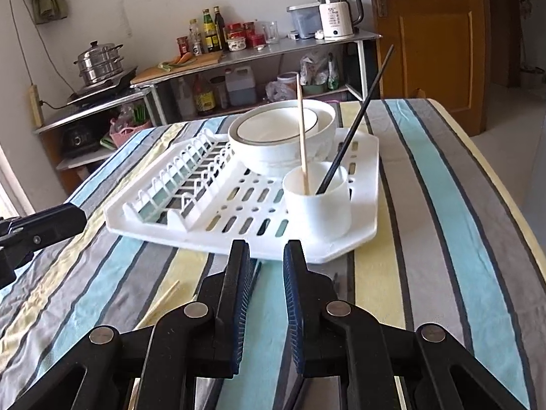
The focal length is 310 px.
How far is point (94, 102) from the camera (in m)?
1.359
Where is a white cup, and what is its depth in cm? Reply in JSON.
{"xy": [322, 217], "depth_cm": 29.5}
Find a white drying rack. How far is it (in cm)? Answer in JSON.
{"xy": [197, 199], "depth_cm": 43.6}
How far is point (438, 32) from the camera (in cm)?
136.0
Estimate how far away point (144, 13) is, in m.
1.555
